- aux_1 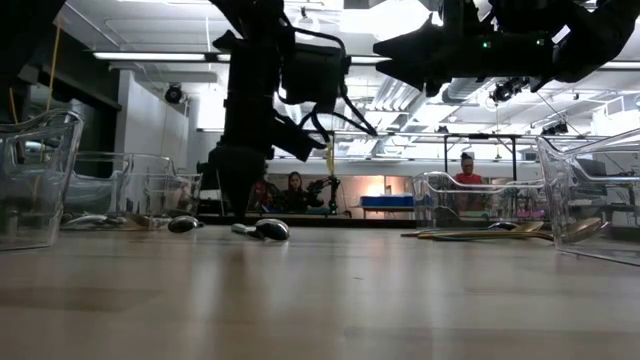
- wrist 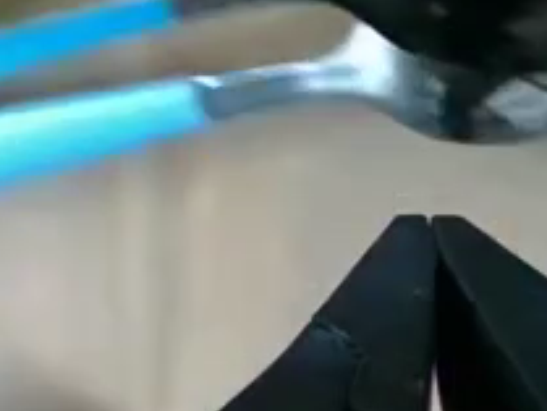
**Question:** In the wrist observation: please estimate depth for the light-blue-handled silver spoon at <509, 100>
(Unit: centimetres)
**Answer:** About 10.7 centimeters.

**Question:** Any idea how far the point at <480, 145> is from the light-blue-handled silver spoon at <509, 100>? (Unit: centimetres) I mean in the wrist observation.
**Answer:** About 0.9 centimeters.

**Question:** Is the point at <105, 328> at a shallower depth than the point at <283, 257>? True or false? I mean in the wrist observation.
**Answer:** False.

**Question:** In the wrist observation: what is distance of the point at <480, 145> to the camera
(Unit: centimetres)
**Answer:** About 11.4 centimeters.

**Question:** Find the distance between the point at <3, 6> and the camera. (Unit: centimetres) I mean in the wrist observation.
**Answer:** About 14.2 centimeters.

